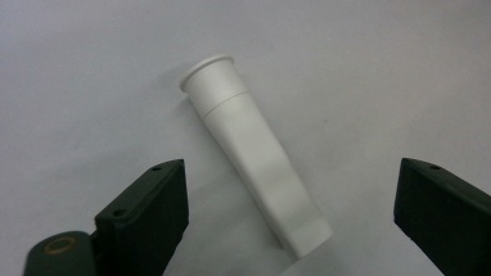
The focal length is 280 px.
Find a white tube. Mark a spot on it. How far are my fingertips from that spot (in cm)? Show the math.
Where the fingertips would meet: at (295, 170), depth ≈ 11.2 cm
White tube: at (257, 154), depth ≈ 11.2 cm
Ahead = object depth - fingertip depth = 11.2 - 11.2 = 0.0 cm
Right of the fingertips ≈ -1.5 cm
Down from the fingertips ≈ -0.6 cm
Total distance = sqrt(ahead^2 + right^2 + down^2) = sqrt(0.0^2 + (-1.5)^2 + (-0.6)^2) = 1.6 cm
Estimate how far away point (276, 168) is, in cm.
11.3
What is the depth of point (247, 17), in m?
0.145
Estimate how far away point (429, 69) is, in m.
0.164
